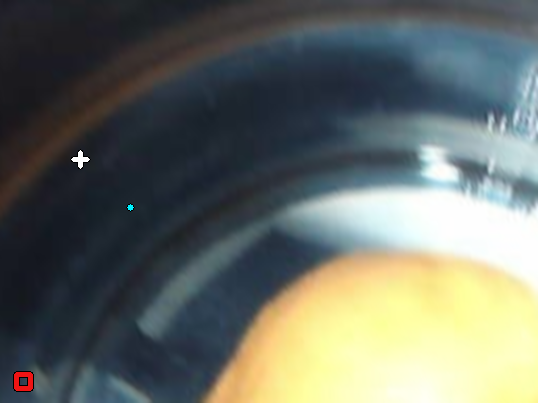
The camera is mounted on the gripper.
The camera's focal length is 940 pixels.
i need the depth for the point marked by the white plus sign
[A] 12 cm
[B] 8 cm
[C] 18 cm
C

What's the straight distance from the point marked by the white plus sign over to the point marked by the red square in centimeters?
5 cm

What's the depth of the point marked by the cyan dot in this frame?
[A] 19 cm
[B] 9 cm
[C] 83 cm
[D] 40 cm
A

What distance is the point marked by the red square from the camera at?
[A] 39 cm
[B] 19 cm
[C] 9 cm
B

